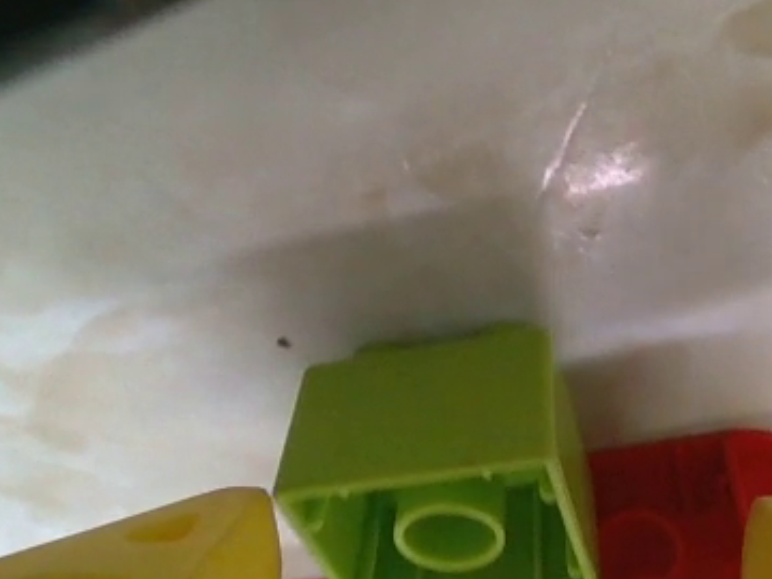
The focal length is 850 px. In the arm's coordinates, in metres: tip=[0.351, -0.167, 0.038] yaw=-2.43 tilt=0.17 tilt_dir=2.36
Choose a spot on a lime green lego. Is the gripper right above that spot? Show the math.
Lime green lego: pixel (444, 481)
Spot straight below the gripper: (511, 509)
Gap right in the image ≈ -0.008 m
Gap up in the image ≈ 0.002 m
Image right, in the arm's axes = (cos(yaw), sin(yaw)) = (cos(-2.43), sin(-2.43)) = (-0.757, -0.653)
Image up, in the arm's axes = (-sin(yaw), cos(yaw)) = (0.653, -0.757)
Move = gap right * image right + gap up * image up = -0.008 * (-0.757, -0.653) + 0.002 * (0.653, -0.757) = (0.007, 0.004) m
New position = tip + move = (0.351, -0.167) + (0.007, 0.004) = (0.358, -0.163) m
Distance to move = sqrt(0.007^2 + 0.004^2) = 0.008 m
Lined up (within 0.02 m)? 0.008 < 0.02, so yes
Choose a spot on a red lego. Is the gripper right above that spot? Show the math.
Red lego: pixel (691, 554)
Spot straight below the gripper: (511, 509)
Gap right in the image ≈ 0.023 m
Gap up in the image ≈ -0.016 m
Image right, in the arm's axes = (cos(yaw), sin(yaw)) = (cos(-2.43), sin(-2.43)) = (-0.757, -0.653)
Image up, in the arm's axes = (-sin(yaw), cos(yaw)) = (0.653, -0.757)
Move = gap right * image right + gap up * image up = 0.023 * (-0.757, -0.653) + (-0.016) * (0.653, -0.757) = (-0.028, -0.003) m
New position = tip + move = (0.351, -0.167) + (-0.028, -0.003) = (0.323, -0.170) m
Distance to move = sqrt((-0.028)^2 + (-0.003)^2) = 0.028 m
Lined up (within 0.02 m)? 0.028 >= 0.02, so no
